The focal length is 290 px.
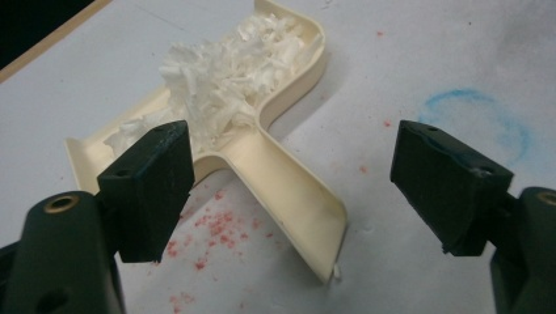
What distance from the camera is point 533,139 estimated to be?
0.409ft

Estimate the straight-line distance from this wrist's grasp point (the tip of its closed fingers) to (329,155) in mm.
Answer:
47

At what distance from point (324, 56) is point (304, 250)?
0.11m

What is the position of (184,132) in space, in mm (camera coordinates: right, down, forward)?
(-33, -9, 101)

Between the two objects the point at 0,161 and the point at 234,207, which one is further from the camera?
the point at 0,161

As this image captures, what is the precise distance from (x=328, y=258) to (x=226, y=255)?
0.05 m

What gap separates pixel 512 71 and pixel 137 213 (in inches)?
7.10

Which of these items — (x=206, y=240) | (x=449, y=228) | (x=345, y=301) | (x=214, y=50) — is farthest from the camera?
(x=214, y=50)

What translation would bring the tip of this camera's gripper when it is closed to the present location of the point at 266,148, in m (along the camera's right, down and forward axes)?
(-0.011, 0.000, 0.055)

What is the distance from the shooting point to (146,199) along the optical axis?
75 mm

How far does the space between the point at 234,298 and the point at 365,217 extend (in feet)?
0.23

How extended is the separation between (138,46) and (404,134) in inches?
10.19

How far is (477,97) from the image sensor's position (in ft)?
0.47

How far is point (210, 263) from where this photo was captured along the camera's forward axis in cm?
13.8

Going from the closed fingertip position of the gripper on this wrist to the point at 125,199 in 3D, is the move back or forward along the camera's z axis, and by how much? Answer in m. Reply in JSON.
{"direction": "back", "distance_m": 0.034}

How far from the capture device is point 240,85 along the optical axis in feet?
0.54

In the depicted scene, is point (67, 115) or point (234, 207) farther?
point (67, 115)

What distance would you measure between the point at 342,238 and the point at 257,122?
0.07 meters

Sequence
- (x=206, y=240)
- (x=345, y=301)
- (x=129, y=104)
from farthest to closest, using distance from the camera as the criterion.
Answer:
(x=129, y=104) → (x=206, y=240) → (x=345, y=301)

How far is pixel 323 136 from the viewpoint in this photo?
0.511 ft

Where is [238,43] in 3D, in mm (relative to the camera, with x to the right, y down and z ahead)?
(-25, -70, 175)

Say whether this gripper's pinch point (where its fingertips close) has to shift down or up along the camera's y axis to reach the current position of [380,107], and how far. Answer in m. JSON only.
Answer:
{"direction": "up", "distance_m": 0.022}

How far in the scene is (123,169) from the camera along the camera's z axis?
0.07 m

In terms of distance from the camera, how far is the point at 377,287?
11.3cm

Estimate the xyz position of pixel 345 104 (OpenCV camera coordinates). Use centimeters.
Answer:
(3.8, -3.1, 16.2)

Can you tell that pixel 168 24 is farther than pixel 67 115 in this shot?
Yes

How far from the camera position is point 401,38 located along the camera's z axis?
175 millimetres
